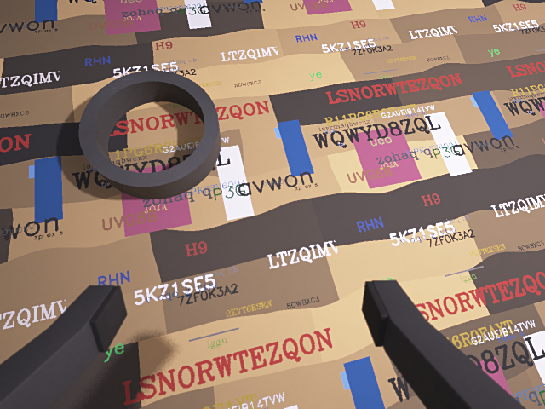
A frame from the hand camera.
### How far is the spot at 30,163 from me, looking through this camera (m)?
0.233 metres.

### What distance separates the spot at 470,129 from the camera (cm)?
Its depth is about 27.8 centimetres.

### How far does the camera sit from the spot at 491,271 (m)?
Looks like 0.236 metres.

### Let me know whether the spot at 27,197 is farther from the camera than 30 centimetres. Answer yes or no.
no

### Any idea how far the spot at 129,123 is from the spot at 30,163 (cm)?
approx 7.5 centimetres

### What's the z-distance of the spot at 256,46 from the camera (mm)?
Maybe 288 millimetres.

